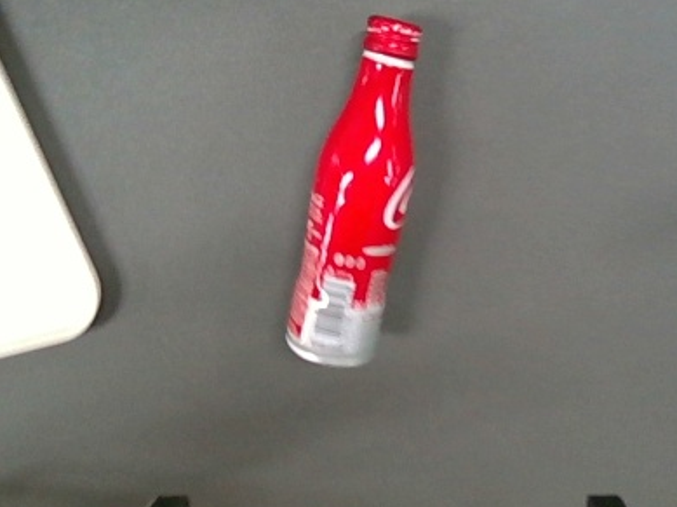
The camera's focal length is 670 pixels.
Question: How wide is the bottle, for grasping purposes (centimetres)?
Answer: Looks like 4.8 cm.

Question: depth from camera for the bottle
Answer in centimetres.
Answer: Roughly 33.5 cm from the viewpoint.

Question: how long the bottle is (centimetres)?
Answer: It's 18.2 cm long.

